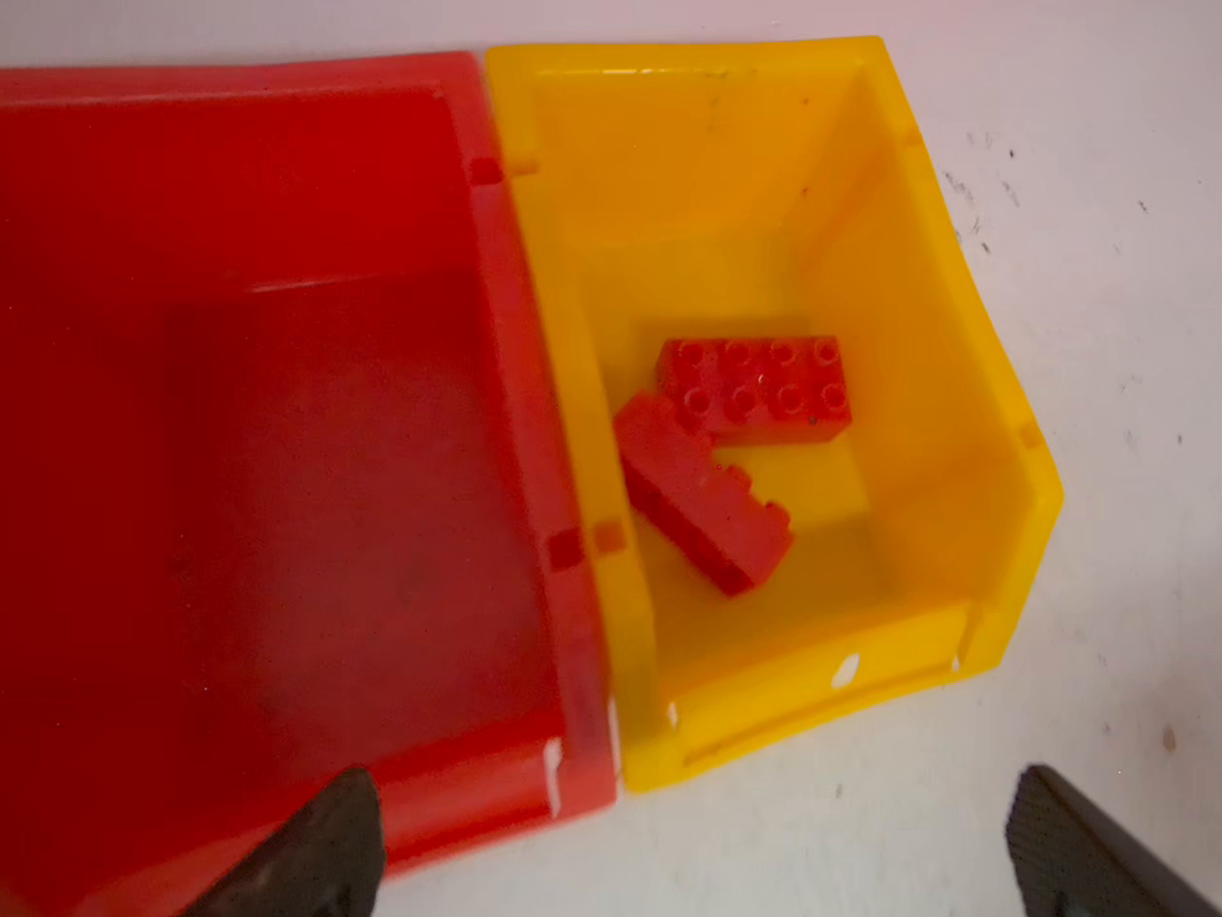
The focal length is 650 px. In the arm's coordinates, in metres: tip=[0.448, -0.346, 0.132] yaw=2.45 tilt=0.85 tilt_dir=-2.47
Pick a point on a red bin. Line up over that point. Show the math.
Red bin: pixel (229, 569)
Where the gripper would land: (624, 771)
Error right in the image ≈ -0.111 m
Error up in the image ≈ 0.050 m
Image right, in the arm's axes = (cos(yaw), sin(yaw)) = (cos(2.45), sin(2.45)) = (-0.770, 0.638)
Image up, in the arm's axes = (-sin(yaw), cos(yaw)) = (-0.638, -0.770)
Move = error right · image right + error up · image up = -0.111 · (-0.770, 0.638) + 0.050 · (-0.638, -0.770) = (0.054, -0.109) m
Goal = tip + move = (0.448, -0.346) + (0.054, -0.109) = (0.502, -0.455) m
Distance to move = √(0.054² + (-0.109)²) = 0.122 m
Lined up before moving (within 0.02 m)? 0.122 ≥ 0.02, so no
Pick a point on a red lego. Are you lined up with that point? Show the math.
Red lego: pixel (686, 492)
Where the gripper would land: (624, 771)
Error right in the image ≈ 0.017 m
Error up in the image ≈ 0.067 m
Image right, in the arm's axes = (cos(yaw), sin(yaw)) = (cos(2.45), sin(2.45)) = (-0.770, 0.638)
Image up, in the arm's axes = (-sin(yaw), cos(yaw)) = (-0.638, -0.770)
Move = error right · image right + error up · image up = 0.017 · (-0.770, 0.638) + 0.067 · (-0.638, -0.770) = (-0.056, -0.041) m
Goal = tip + move = (0.448, -0.346) + (-0.056, -0.041) = (0.392, -0.387) m
Distance to move = √((-0.056)² + (-0.041)²) = 0.069 m
Lined up (within 0.02 m)? 0.069 ≥ 0.02, so no
